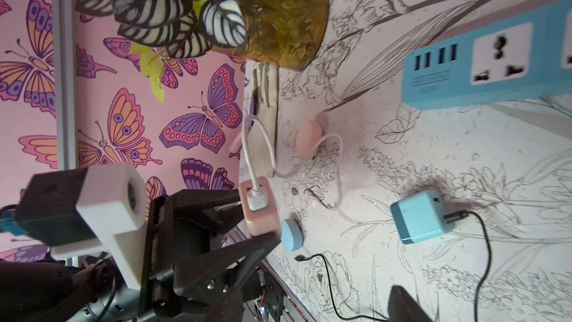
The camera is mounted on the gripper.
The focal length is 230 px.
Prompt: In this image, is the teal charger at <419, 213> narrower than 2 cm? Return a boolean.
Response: False

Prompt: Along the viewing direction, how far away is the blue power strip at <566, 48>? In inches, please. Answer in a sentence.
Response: From where the picture was taken, the blue power strip at <566, 48> is about 5.5 in away.

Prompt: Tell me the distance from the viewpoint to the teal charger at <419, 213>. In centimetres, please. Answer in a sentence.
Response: Looking through the camera, the teal charger at <419, 213> is about 21.8 cm away.

